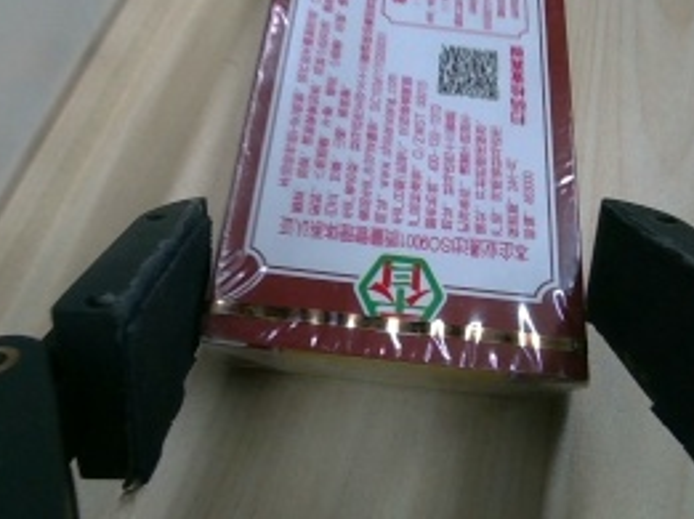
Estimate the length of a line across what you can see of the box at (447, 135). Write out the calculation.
Physical span ≈ 5.9 cm
Edge pixels: (243, 135), (573, 135)
Span in pixels = 573 - 243 = 330 px
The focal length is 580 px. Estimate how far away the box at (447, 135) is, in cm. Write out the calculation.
Depth = focal length × physical span / span in pixels = 580 × 5.9 / 330 = 10.4 cm
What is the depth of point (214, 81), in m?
0.133
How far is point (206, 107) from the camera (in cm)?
13.0
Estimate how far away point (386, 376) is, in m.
0.100
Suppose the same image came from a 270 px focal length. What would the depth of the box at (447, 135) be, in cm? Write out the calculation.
Depth = focal length × physical span / span in pixels = 270 × 5.9 / 330 = 4.8 cm
